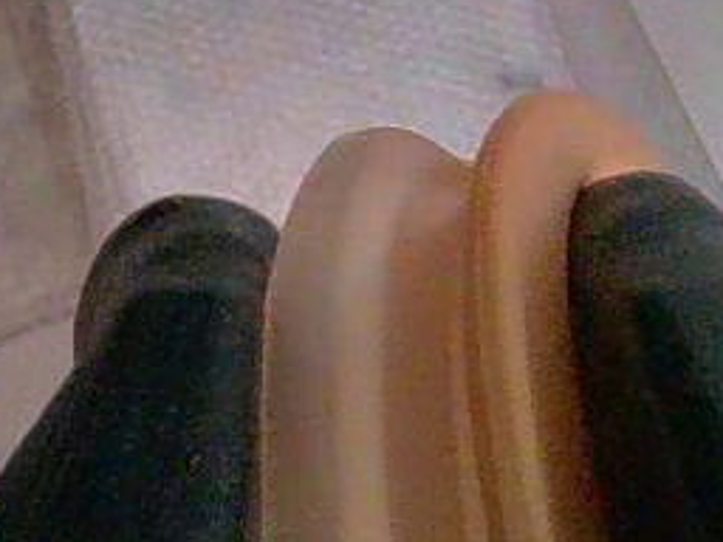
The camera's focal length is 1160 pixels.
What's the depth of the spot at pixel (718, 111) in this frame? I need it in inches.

25.7 inches

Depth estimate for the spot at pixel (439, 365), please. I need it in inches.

3.0 inches

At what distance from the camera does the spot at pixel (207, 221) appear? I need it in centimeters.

8.7 centimeters

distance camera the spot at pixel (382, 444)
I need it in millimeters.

72 millimeters

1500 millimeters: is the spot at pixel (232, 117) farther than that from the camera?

no

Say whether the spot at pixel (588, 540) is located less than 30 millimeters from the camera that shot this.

no

